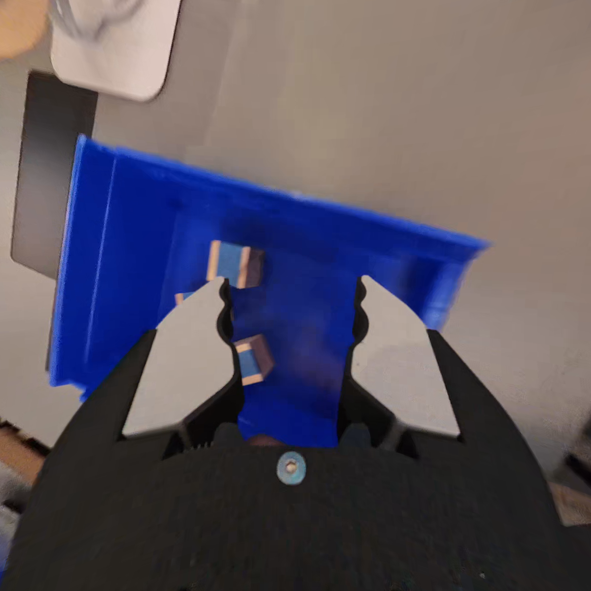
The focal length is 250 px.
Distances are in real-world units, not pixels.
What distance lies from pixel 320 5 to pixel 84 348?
0.387 meters

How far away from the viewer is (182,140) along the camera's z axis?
275 millimetres

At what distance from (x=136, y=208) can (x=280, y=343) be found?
0.638ft

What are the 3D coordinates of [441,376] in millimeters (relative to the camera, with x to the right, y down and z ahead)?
(42, 24, 72)

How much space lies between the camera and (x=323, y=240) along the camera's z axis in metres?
0.247

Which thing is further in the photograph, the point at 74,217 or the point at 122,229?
the point at 122,229

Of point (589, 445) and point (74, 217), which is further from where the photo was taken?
point (589, 445)

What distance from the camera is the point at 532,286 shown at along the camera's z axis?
0.684 feet

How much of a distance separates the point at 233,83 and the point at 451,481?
1.114ft

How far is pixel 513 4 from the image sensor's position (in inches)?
7.57

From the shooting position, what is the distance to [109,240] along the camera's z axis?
0.736ft

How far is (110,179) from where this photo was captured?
0.209 meters

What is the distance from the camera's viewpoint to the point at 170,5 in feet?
0.844

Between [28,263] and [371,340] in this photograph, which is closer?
[371,340]

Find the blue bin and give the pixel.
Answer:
[287, 223]

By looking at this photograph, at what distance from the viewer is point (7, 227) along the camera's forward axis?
1.176ft

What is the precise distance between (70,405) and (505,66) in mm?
632

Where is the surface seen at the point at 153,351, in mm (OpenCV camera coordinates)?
(-46, 18, 80)
